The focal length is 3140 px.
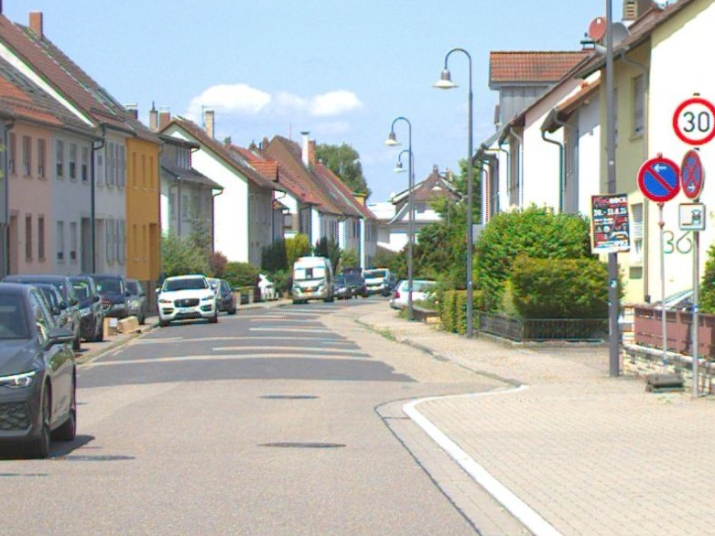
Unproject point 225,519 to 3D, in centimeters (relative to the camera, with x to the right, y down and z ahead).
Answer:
(-82, 157, 1964)

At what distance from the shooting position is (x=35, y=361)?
26.4 m

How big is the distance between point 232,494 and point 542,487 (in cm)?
243

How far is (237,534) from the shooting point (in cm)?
1866

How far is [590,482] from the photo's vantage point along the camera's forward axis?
2331 centimetres

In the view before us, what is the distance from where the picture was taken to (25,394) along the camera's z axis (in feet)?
85.6

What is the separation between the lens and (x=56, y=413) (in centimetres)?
2607

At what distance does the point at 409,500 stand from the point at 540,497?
0.93 metres

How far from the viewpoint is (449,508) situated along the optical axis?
20.7 meters

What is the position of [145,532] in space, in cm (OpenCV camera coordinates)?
(-127, 158, 1882)

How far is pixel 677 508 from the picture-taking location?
20.1 meters

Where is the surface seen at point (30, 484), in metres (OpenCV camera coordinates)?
(-2.40, 1.58, 23.08)

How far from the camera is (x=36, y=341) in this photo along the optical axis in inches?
1061

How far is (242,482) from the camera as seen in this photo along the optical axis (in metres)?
23.4

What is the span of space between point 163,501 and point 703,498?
12.0 ft
